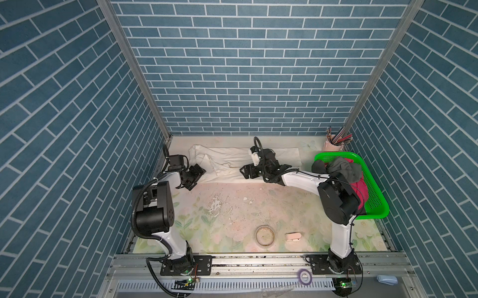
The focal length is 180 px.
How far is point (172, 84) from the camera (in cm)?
98.7
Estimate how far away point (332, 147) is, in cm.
105.7
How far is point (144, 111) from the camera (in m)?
1.006
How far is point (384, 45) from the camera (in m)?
0.841
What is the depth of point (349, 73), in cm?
94.9
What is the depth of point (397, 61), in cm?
81.9
